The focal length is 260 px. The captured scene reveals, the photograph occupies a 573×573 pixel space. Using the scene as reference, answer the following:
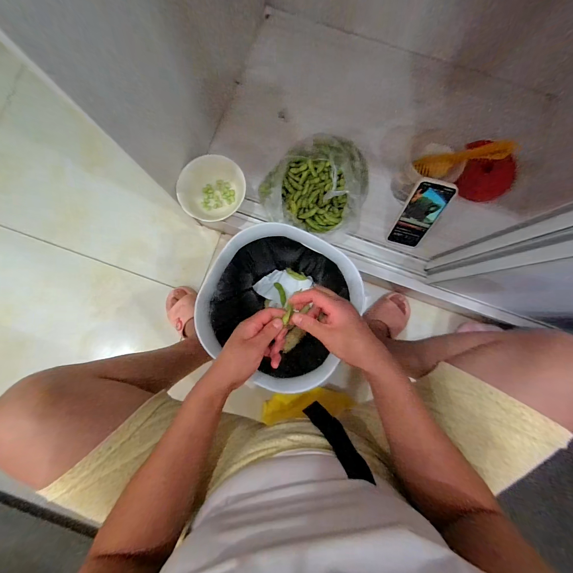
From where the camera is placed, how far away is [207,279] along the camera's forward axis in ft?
1.522

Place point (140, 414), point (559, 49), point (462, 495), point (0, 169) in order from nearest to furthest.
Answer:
point (462, 495)
point (140, 414)
point (559, 49)
point (0, 169)

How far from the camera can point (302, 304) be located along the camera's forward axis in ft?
1.180

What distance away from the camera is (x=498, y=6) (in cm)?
53.3

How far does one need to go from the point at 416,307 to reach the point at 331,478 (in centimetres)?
56.4

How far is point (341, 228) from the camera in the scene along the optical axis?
60.5 cm

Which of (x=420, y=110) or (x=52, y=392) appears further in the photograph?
(x=420, y=110)

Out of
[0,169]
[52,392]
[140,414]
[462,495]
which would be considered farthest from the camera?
[0,169]

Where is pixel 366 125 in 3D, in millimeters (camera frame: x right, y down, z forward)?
(213, -429, 697)

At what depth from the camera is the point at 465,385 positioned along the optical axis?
357mm

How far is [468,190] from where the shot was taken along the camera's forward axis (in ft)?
2.128

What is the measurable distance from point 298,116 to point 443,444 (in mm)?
752

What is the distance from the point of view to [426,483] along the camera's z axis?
11.91 inches

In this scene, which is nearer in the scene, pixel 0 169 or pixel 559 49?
pixel 559 49

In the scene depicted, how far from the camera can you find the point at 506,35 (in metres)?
0.547

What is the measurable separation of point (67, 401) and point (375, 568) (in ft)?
1.211

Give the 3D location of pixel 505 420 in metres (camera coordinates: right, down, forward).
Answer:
(0.266, 0.162, 0.318)

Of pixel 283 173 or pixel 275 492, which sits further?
pixel 283 173

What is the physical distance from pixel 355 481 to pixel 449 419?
158 mm

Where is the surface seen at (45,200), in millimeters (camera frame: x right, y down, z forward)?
(-780, -279, 847)

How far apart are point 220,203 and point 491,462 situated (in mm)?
666

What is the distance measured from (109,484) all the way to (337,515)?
0.273 metres

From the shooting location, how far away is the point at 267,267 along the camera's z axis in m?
0.665
